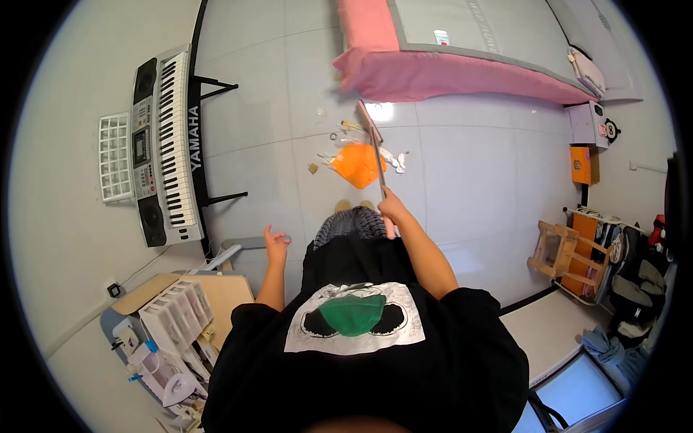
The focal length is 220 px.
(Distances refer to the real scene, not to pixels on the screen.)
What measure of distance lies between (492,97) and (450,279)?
1.445 metres

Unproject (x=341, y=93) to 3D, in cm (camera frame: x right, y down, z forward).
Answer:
(-2.7, -68.8, 119.2)

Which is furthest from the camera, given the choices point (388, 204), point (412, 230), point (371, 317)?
point (388, 204)

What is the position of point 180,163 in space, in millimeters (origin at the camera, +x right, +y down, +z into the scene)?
(-708, -192, 737)

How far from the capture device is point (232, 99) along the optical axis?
1.340 meters

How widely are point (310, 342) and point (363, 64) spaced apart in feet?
3.665

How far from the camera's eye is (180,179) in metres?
0.750

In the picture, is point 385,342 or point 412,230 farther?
point 412,230

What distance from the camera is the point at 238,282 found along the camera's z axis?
751 mm

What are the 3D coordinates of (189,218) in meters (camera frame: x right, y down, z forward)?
(-0.676, 0.044, 0.780)

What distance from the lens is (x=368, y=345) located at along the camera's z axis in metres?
0.220

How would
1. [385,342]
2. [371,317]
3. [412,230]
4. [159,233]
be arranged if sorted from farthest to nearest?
[159,233], [412,230], [371,317], [385,342]

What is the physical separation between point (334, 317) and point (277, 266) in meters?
0.337

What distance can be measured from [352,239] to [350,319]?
1.178 ft

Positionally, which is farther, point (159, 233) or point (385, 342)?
point (159, 233)

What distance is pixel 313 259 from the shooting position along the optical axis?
2.012ft

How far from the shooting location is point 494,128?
1184mm

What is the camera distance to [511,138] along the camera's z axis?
1.204m

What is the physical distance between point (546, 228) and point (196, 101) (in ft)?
9.257

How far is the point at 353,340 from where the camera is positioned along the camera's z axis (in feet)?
0.752

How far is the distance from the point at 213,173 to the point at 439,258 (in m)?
1.566

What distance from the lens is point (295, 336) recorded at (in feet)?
0.762

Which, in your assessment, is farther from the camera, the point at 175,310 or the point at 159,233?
the point at 159,233
